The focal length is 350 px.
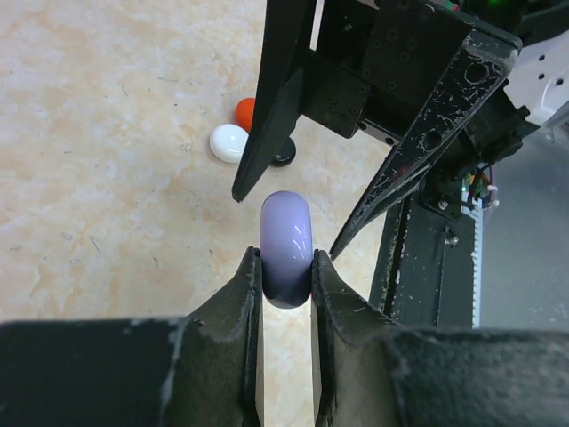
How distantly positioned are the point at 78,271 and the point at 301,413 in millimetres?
242

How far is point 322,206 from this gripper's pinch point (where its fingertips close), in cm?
29.1

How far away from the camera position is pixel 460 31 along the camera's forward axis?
0.143 m

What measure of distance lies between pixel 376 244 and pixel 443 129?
0.986ft

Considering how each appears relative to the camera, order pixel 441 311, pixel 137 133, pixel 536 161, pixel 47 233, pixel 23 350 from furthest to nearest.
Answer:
pixel 536 161, pixel 441 311, pixel 137 133, pixel 47 233, pixel 23 350

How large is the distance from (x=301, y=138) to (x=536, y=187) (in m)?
0.465

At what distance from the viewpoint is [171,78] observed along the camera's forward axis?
0.434 metres

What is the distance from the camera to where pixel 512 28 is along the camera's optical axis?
222mm

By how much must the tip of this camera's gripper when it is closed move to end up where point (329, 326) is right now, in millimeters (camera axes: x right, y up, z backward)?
(9, -9, 63)

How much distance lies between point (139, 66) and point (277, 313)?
1.113 feet

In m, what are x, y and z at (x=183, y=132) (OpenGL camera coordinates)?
(-0.124, 0.095, -0.407)

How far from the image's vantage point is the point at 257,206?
0.401 metres

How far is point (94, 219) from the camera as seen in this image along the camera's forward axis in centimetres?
32.9

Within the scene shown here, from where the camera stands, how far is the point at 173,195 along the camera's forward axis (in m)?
0.369

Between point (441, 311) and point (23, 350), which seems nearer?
point (23, 350)

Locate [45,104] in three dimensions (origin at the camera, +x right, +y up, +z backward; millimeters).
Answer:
(-255, 115, -360)

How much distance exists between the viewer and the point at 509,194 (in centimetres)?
58.9

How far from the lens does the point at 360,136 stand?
51.8cm

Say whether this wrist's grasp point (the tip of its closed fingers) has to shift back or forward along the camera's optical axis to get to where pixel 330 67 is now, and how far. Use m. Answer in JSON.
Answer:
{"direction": "forward", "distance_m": 0.044}

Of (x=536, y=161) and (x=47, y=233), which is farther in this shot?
(x=536, y=161)

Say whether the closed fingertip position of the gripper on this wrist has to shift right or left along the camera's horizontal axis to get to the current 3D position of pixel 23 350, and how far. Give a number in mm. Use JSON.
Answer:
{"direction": "left", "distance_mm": 27}

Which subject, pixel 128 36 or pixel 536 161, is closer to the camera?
pixel 128 36

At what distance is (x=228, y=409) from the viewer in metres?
0.070

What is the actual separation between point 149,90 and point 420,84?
1.139 ft

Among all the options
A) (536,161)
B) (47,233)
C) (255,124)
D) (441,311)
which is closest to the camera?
(255,124)

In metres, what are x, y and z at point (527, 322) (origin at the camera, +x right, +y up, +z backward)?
(0.329, -0.150, -0.474)
